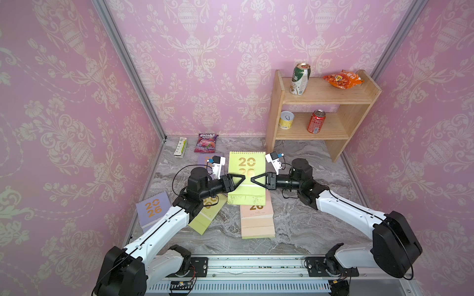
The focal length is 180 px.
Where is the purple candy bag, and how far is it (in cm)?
(206, 143), 114.6 cm
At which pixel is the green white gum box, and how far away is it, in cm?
(180, 150), 109.5 cm
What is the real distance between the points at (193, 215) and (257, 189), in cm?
25.7
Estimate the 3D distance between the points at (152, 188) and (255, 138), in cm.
68.9
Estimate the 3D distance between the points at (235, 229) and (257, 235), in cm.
10.6
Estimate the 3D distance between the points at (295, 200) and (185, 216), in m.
0.596
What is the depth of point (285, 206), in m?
0.924
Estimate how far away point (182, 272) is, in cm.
67.9
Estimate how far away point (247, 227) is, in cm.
83.6
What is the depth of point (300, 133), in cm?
94.9
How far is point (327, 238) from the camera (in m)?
0.830
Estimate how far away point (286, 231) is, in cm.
84.6
